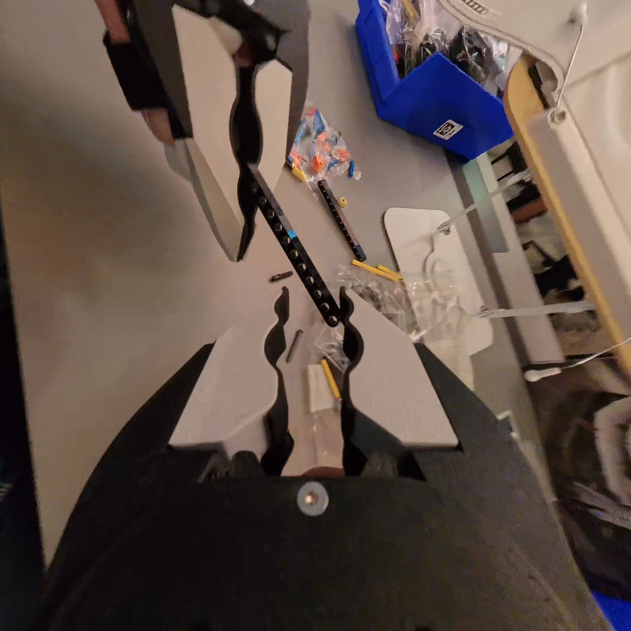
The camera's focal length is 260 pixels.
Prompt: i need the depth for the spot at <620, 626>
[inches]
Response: 11.3 inches.

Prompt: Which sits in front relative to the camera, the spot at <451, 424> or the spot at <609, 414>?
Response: The spot at <451, 424>.

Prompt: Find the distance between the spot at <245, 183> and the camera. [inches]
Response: 5.6 inches.

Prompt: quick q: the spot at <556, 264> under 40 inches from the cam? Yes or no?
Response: No.

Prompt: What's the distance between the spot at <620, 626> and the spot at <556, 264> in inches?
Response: 88.0 inches.

